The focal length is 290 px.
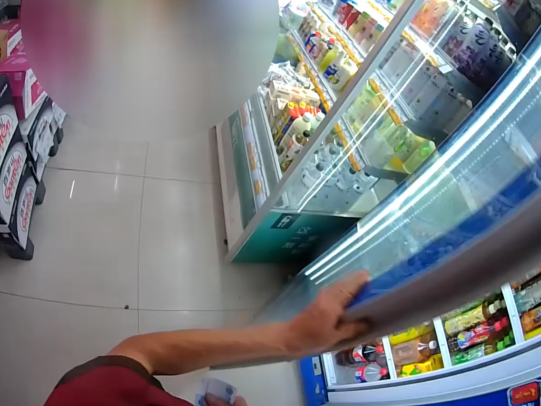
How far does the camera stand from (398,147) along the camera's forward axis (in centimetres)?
92.8

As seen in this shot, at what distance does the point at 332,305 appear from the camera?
370mm

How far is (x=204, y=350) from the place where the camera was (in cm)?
35.5

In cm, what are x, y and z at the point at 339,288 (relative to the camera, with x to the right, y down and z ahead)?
(9.9, 12.2, 39.6)

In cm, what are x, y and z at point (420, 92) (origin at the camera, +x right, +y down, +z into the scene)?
(49.0, -35.2, 80.5)

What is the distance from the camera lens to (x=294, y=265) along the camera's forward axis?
4.947 ft

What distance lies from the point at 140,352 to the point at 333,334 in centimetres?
25.9

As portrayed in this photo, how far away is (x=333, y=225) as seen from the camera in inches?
50.87

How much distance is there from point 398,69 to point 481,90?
312 mm

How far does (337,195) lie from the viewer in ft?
3.752

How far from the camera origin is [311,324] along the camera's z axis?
36.5 cm

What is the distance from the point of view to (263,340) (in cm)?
36.8

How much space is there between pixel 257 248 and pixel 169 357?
0.967 m

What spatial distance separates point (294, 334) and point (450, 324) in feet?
2.427

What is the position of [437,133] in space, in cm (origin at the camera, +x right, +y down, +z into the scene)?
(60.7, -24.5, 90.9)

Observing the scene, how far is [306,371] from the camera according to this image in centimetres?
123.7
